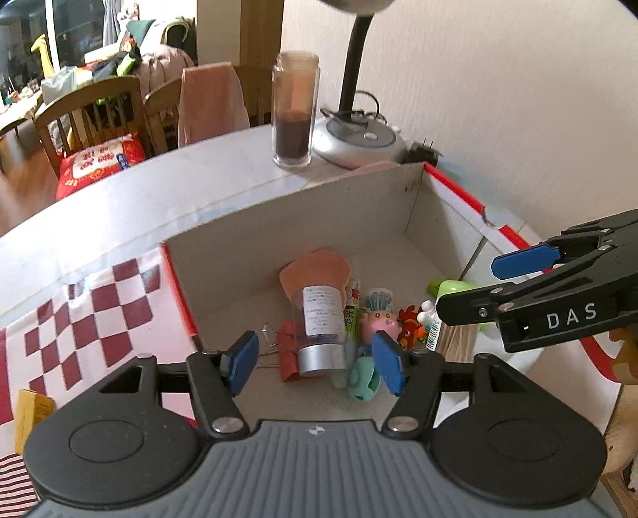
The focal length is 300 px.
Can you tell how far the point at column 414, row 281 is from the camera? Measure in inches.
12.7 inches.
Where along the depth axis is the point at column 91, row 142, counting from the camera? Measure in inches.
46.2 inches or so.
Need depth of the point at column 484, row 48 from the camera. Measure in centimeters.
It's 37.5 centimeters away.
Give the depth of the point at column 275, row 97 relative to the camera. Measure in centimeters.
Roughly 36.0 centimeters.
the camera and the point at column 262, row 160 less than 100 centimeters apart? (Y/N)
Y
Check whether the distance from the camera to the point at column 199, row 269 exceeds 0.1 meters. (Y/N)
Y
